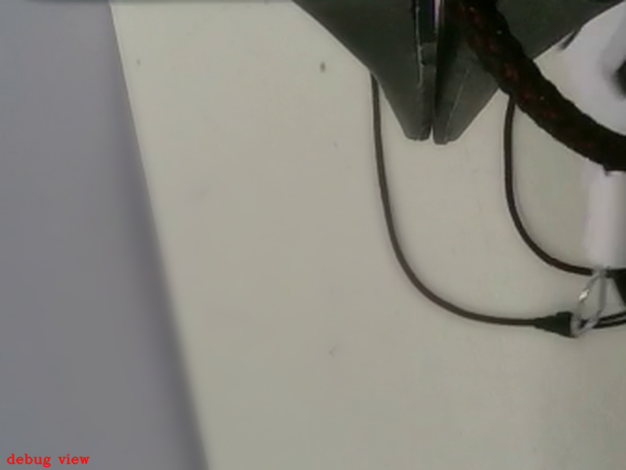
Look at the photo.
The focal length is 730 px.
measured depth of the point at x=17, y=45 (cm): 59.9
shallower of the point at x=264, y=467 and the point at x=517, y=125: point at x=517, y=125
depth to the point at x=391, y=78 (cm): 10.8
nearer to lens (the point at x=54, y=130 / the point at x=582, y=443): point at x=582, y=443
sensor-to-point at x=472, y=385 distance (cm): 46.8
